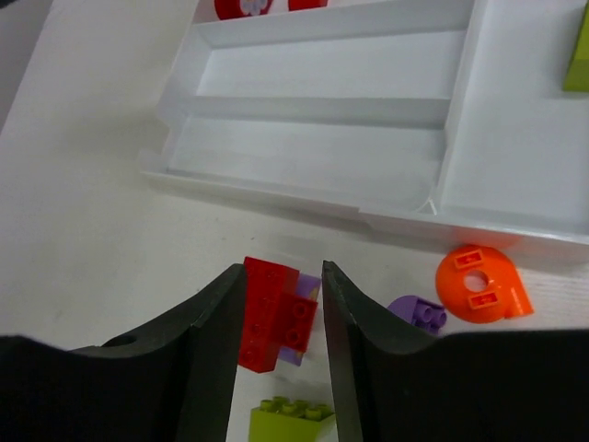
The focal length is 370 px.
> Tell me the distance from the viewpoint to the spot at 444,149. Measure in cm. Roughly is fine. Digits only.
25
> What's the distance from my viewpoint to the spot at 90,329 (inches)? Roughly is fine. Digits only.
14
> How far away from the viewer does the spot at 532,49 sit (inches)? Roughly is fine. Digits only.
9
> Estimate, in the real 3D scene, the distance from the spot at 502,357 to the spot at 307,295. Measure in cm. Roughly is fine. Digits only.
22
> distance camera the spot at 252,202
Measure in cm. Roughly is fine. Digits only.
31
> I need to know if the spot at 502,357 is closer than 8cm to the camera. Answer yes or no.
yes
